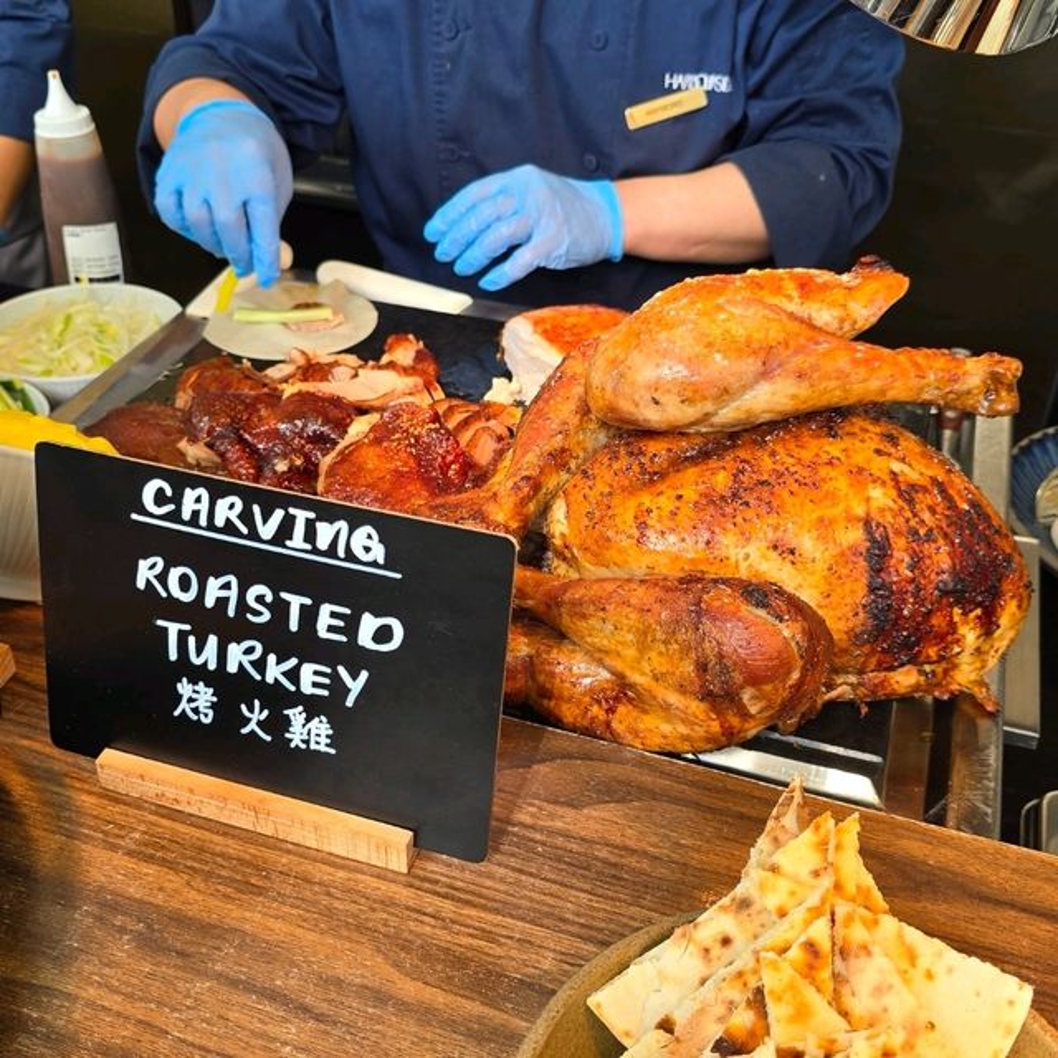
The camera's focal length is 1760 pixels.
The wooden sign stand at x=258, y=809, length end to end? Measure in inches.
6 inches.
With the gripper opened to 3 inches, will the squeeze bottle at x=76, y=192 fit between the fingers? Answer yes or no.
Yes.
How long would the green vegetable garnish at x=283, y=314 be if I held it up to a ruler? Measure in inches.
3 inches.
